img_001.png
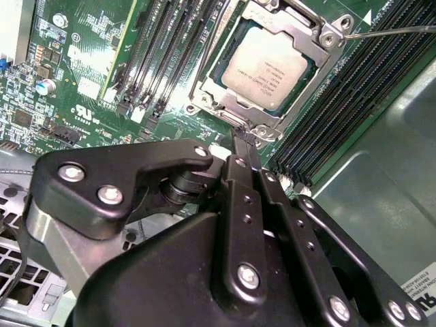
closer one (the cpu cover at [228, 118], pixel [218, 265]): Pixel [218, 265]
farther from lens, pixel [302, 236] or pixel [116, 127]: Pixel [116, 127]
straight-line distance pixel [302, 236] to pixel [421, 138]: 12.2 centimetres
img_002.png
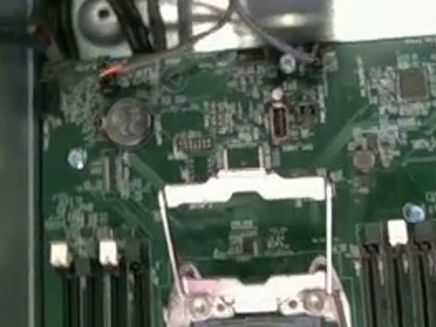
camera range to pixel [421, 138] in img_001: 15.9 centimetres
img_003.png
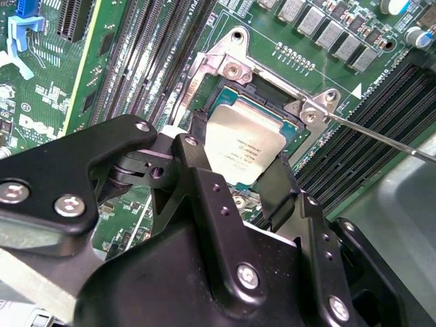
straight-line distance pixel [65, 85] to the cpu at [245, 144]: 9.9 centimetres
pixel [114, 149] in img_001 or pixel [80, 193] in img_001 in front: Pixel [80, 193] in img_001
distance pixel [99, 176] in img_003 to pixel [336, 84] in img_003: 11.6 centimetres
